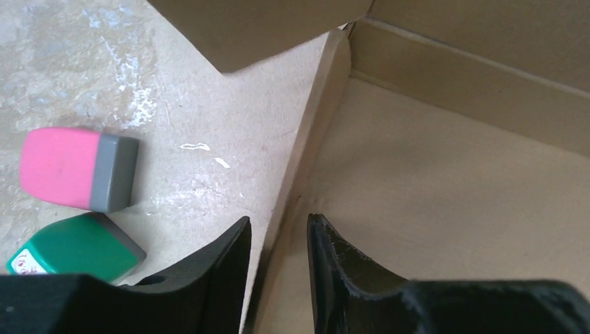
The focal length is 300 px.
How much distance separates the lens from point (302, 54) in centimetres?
17.9

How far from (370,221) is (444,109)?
0.08 m

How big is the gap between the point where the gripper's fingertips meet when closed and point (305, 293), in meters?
0.06

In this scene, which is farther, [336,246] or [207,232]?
[207,232]

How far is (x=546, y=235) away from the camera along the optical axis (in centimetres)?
17.7

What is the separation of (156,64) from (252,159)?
0.264ft

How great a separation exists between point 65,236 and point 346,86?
0.17 metres

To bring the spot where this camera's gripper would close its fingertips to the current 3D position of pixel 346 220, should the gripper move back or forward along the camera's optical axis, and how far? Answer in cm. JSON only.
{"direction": "forward", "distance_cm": 3.0}

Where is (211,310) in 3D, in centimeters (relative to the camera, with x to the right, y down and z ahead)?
(-2.3, 3.6, 7.6)

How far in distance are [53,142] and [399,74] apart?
0.611 ft

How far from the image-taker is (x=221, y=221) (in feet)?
0.60

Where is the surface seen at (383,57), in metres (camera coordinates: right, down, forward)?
(0.042, -0.055, 0.147)

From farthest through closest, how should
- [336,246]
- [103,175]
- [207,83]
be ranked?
1. [207,83]
2. [103,175]
3. [336,246]

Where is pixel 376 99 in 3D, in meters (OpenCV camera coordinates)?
(0.044, -0.041, 0.173)

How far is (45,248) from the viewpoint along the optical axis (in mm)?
134

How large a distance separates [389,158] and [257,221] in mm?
88

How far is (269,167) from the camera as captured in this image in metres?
0.18

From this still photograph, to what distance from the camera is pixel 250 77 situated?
17.9cm

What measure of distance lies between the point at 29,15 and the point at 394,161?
23.1cm

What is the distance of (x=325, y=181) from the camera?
176 millimetres

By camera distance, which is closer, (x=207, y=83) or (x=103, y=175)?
(x=103, y=175)

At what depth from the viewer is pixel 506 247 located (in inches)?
6.99

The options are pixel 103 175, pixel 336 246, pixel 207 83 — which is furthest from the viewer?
pixel 207 83

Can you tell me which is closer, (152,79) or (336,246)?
(336,246)

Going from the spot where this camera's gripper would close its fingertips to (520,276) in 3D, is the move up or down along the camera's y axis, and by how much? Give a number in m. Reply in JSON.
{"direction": "down", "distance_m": 0.041}

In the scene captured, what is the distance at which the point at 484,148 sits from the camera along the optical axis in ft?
0.57

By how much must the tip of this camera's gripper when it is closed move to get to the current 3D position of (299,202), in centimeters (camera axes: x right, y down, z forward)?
(0.8, -0.5, 2.8)
